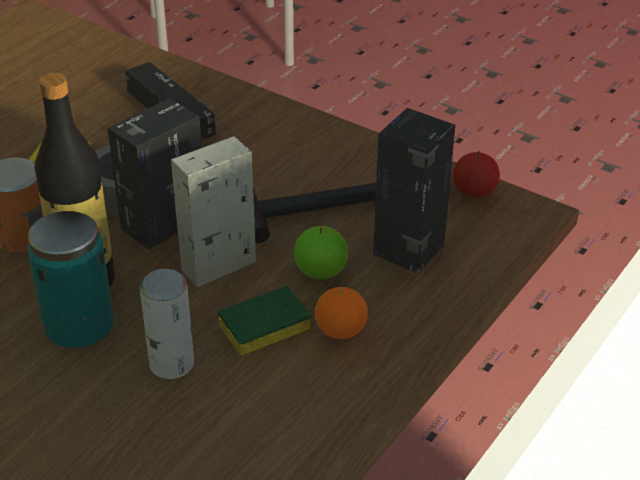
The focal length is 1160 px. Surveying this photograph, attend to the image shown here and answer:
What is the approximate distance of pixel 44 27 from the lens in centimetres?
202.6

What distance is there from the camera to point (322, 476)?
1264 millimetres

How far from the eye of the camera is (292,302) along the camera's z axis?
4.736 feet

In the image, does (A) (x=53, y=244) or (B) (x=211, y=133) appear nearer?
(A) (x=53, y=244)

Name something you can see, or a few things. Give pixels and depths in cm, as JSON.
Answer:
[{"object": "sponge", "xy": [264, 320], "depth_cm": 141.8}, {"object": "jar", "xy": [70, 278], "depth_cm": 133.9}]

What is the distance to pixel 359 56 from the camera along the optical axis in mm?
3615

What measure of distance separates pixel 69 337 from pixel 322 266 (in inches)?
12.80

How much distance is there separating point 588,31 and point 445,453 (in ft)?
6.085

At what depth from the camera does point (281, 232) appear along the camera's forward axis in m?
1.590

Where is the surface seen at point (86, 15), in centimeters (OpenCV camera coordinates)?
(-76.6, -73.6, 381.2)

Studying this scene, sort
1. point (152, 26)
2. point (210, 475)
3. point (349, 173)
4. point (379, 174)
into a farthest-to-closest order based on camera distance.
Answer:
point (152, 26)
point (349, 173)
point (379, 174)
point (210, 475)

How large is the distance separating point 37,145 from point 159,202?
318 millimetres

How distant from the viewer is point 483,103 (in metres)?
3.410

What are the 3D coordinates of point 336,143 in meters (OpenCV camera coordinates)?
(0.025, -0.146, 1.755)

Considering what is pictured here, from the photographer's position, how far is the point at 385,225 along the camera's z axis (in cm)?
150.9

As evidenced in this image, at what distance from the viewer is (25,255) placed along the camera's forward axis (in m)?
1.550

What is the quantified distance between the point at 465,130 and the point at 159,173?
191.3cm

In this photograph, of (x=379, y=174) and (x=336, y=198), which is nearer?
(x=379, y=174)
